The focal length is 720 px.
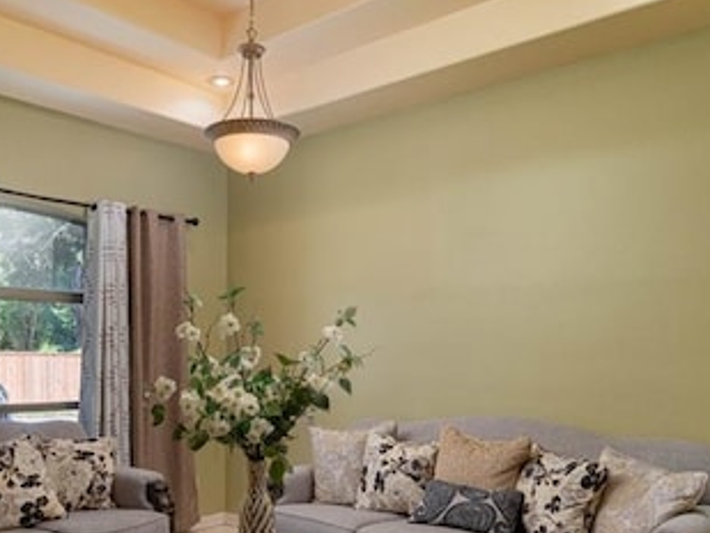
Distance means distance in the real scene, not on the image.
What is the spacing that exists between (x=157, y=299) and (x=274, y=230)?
1.05 m

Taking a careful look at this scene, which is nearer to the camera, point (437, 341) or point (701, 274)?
point (701, 274)

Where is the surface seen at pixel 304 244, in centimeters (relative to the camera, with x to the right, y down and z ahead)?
(-38, -15, 533)

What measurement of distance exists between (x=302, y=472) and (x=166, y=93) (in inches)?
103

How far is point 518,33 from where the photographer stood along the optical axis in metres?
4.03

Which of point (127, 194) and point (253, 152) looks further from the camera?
point (127, 194)

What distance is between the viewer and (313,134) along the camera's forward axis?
17.5 feet

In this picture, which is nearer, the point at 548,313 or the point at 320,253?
the point at 548,313

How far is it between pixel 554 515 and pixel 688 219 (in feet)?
5.39

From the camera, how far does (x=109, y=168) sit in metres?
4.96

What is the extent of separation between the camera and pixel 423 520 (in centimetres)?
362

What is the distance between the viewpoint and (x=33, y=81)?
13.6ft

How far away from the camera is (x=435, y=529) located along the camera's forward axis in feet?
11.5

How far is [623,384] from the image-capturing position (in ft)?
13.0

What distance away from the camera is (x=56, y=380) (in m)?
4.58

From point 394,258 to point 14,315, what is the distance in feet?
8.17

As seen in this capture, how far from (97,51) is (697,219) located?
3456 millimetres

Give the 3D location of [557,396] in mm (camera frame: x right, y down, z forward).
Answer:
(1107, 735, 4139)

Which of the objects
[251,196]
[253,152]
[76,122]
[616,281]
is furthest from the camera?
[251,196]

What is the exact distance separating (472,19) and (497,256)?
1306 millimetres

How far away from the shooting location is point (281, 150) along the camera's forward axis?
11.5ft

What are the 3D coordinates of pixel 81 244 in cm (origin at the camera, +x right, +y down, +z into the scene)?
(-188, -15, 482)

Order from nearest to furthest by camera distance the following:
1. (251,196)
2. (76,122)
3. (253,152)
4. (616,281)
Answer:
(253,152) → (616,281) → (76,122) → (251,196)
